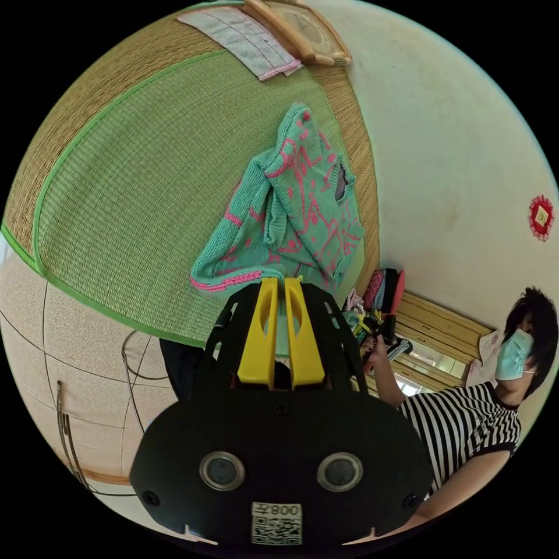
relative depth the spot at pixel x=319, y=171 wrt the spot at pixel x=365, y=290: -918 mm.
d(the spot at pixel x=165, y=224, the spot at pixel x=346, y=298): 943 mm.
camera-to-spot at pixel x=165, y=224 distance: 180 mm.
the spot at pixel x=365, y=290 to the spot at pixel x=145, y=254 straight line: 1405 mm.
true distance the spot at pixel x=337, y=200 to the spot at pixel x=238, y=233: 385 mm.
